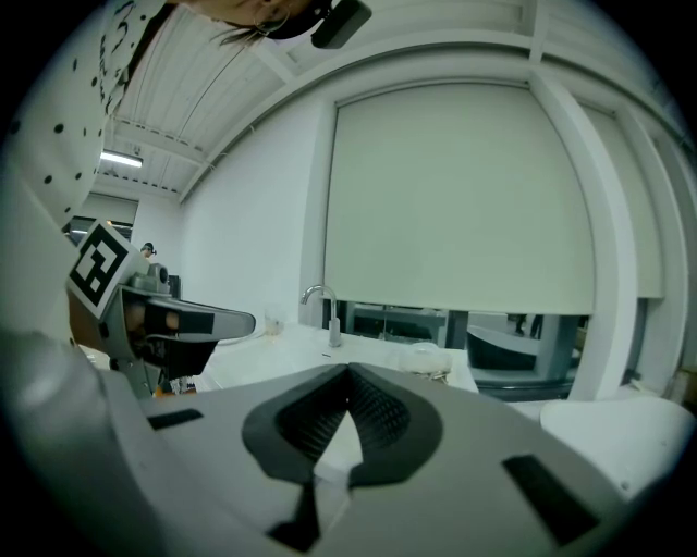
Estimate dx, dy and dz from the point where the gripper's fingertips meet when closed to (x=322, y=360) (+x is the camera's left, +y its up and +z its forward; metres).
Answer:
(0.097, -0.255, 0.481)

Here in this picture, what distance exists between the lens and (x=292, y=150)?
0.902 m

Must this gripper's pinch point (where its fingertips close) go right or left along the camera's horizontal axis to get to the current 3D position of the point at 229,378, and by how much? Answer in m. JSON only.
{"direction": "left", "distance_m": 0.376}

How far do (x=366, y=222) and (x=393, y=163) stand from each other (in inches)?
15.01

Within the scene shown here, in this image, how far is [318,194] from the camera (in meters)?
0.912

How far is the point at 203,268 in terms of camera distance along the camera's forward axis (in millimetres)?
1488

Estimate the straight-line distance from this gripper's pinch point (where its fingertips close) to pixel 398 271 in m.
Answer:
0.730

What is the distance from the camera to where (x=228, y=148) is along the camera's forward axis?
1475 millimetres

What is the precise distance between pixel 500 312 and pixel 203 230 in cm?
279.3

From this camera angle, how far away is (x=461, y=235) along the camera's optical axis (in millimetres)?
654

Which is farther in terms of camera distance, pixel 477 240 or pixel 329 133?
pixel 329 133

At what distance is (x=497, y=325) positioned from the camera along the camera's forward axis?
7.108ft

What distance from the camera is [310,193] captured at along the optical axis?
2.790ft

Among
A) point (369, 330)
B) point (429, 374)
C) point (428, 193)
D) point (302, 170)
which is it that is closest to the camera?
point (429, 374)

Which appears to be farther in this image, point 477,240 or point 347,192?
point 347,192

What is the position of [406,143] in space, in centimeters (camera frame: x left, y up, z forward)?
(-32.7, 79.4, 75.1)

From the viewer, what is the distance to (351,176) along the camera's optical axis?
90.6 cm

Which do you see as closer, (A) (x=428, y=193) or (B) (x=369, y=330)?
(A) (x=428, y=193)

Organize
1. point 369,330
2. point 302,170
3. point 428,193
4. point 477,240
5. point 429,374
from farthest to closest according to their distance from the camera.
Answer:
point 369,330 > point 302,170 > point 428,193 > point 477,240 > point 429,374

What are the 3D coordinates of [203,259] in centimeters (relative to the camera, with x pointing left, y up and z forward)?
(168.8, 24.4, 150.3)

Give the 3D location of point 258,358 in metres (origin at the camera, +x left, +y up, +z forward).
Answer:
(0.369, -0.315, 0.576)

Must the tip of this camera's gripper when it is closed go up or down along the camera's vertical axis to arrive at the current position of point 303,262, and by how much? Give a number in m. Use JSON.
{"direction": "up", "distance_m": 0.148}

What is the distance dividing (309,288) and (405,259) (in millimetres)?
475

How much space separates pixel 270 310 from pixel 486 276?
1028 millimetres

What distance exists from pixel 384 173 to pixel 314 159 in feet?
1.416

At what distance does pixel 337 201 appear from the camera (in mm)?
946

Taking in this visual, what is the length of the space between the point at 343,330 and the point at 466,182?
4.016 feet
